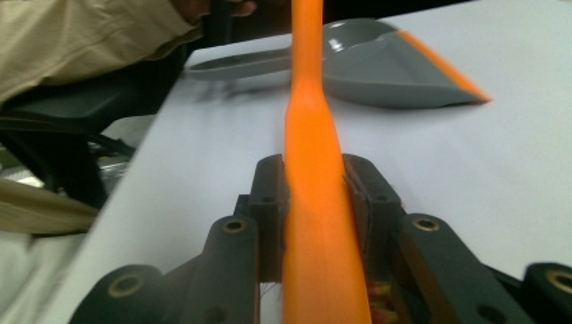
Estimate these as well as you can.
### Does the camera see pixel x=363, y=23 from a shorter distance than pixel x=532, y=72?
no

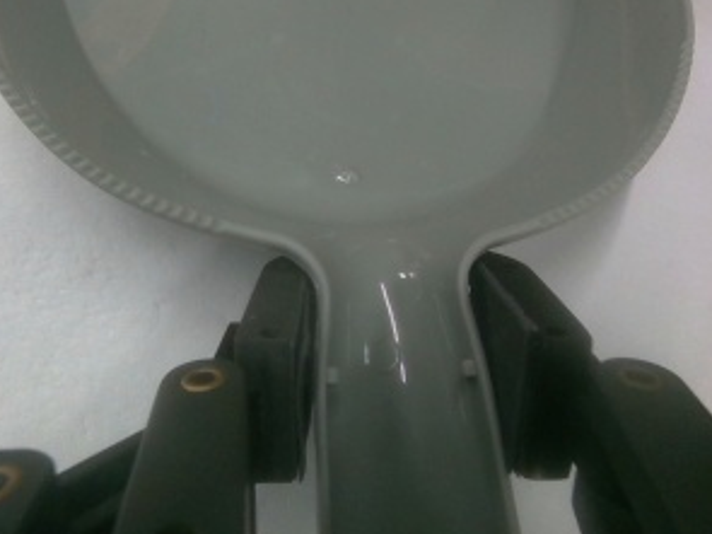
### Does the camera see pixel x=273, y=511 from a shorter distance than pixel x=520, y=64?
yes

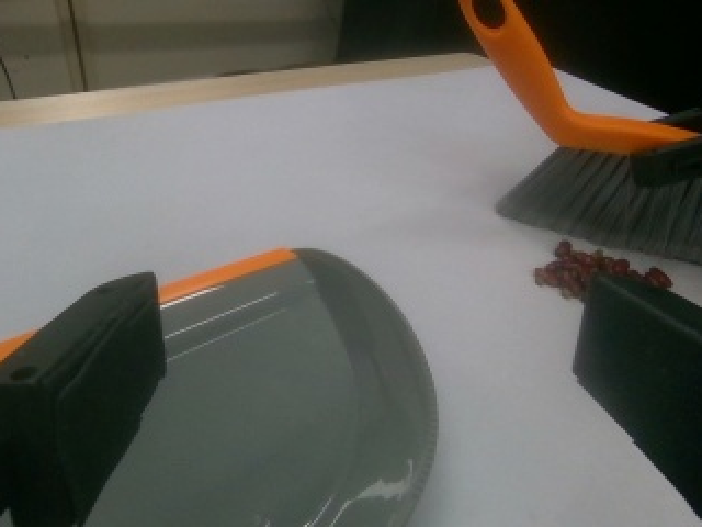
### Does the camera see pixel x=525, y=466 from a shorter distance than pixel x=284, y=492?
no

